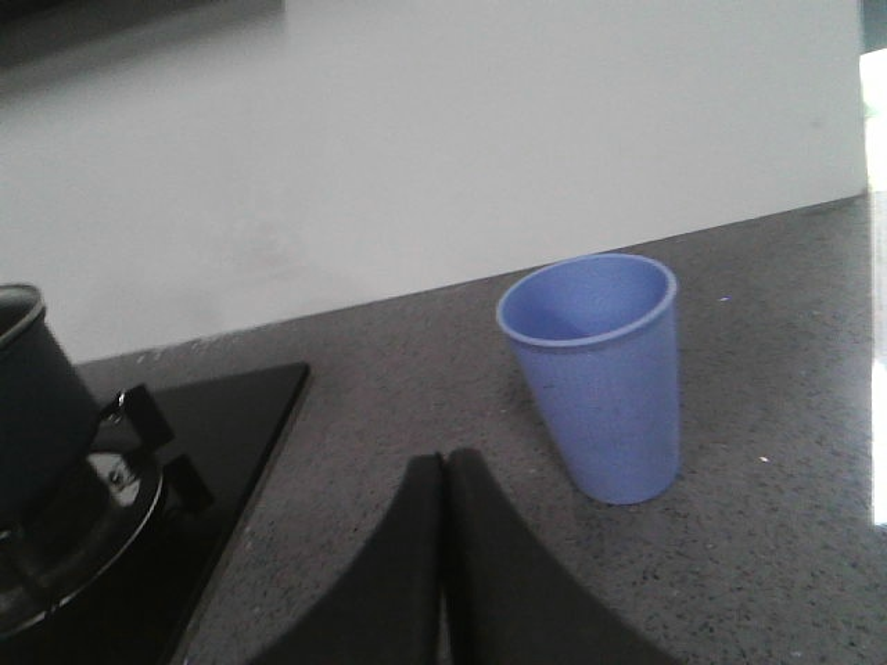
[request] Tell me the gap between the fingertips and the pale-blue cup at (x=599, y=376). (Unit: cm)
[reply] ~17.9 centimetres.
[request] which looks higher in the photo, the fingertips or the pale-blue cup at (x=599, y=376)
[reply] The pale-blue cup at (x=599, y=376).
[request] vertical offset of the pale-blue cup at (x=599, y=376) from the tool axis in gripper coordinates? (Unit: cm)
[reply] 5.2 centimetres down.
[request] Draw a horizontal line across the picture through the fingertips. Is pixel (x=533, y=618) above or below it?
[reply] Below.
